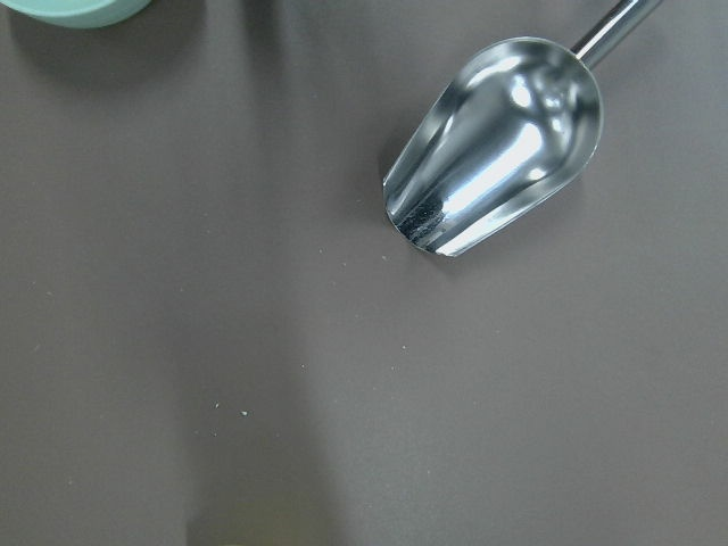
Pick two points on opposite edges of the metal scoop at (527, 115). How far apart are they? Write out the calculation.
True size ≈ 9.8 cm
Edges: (464, 66), (587, 162)
Apparent size = √((587 − 464)² + (162 − 66)²) = 156 px
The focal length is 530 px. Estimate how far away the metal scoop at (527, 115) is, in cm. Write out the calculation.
Distance from the camera = focal length × true size ÷ apparent size = 530 × 9.8 ÷ 156 = 33.3 cm
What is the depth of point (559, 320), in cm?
36.0
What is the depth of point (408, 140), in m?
0.361
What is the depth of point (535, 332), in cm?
36.0
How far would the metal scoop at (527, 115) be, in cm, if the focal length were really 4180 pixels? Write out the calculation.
Distance from the camera = focal length × true size ÷ apparent size = 4180 × 9.8 ÷ 156 = 262.6 cm
